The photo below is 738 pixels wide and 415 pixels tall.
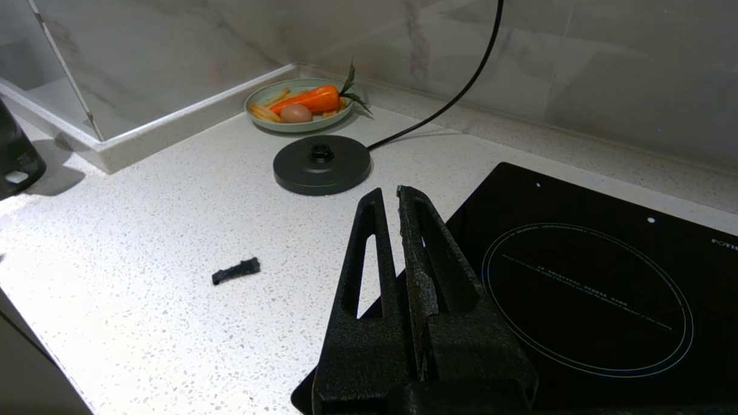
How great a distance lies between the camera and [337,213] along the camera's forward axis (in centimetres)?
49.5

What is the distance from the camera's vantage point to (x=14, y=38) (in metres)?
0.55

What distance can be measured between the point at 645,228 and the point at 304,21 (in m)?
0.66

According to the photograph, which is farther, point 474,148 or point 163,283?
point 474,148

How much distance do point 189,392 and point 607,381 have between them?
344 millimetres

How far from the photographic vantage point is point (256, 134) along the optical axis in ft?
2.17

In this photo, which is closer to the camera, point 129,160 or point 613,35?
point 613,35

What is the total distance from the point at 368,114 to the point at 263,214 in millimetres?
300

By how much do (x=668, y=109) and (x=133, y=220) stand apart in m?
0.68

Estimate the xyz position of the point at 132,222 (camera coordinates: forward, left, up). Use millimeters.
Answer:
(491, 303, -19)

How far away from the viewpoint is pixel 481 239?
44.7cm

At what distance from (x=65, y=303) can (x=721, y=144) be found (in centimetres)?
75.2

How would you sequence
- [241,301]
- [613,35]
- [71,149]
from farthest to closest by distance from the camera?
[71,149], [613,35], [241,301]

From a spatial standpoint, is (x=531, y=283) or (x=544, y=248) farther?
(x=544, y=248)

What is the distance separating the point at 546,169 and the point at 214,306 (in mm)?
465

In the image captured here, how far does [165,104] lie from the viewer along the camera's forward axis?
62.1cm

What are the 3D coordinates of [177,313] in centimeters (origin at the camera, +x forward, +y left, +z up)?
(38.1, 19.0, -10.5)

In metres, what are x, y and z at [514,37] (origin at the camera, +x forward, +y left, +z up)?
(0.538, -0.200, 0.234)

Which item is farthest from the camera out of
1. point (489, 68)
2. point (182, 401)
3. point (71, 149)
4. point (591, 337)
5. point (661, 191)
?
point (71, 149)

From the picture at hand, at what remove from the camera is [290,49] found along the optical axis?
2.592ft

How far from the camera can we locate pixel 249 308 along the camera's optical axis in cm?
38.4

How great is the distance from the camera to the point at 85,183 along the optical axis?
0.56 metres

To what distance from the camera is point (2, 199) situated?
0.53 meters
